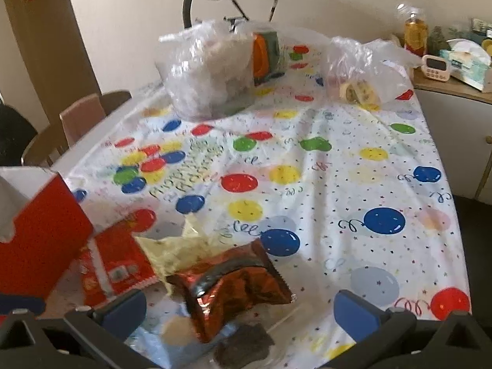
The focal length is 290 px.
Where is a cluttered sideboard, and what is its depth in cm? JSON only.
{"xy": [469, 138], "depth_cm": 53.6}
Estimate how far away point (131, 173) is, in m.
0.45
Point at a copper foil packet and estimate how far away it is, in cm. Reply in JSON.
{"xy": [222, 285], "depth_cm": 21.8}
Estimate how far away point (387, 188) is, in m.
0.33
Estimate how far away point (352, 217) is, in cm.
30.6
